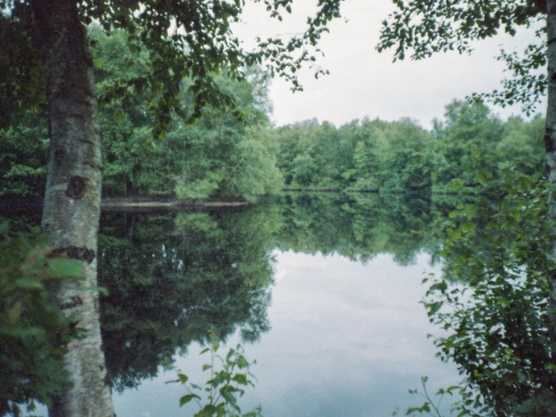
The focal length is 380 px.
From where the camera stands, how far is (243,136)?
3207 centimetres

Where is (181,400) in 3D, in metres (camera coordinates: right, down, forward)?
(-0.67, 1.34, 2.62)

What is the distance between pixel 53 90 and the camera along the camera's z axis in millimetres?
2601

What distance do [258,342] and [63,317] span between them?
22.2 feet

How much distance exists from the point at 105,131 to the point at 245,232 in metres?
17.4

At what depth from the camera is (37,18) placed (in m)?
2.63

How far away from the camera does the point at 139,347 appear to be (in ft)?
22.6

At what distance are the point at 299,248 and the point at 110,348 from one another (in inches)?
422

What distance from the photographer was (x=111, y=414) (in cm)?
239

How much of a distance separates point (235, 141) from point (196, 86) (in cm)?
2851

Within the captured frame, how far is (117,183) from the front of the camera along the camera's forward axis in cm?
3396

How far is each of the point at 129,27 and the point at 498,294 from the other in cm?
465

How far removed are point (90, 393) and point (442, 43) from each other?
6.73 m

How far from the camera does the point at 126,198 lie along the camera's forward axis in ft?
117

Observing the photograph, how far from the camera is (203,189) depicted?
1268 inches

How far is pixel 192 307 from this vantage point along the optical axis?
8.88 meters

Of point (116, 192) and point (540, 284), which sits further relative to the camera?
point (116, 192)

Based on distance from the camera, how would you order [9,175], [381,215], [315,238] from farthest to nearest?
[381,215] → [315,238] → [9,175]

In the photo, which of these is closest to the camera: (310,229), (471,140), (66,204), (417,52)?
(66,204)

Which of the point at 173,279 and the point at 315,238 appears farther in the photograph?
the point at 315,238

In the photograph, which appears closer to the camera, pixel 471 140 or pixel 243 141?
pixel 243 141

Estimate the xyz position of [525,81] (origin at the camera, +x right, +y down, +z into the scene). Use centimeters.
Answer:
(449, -230, 692)

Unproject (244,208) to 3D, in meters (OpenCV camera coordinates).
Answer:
(-3.17, -0.04, 35.35)
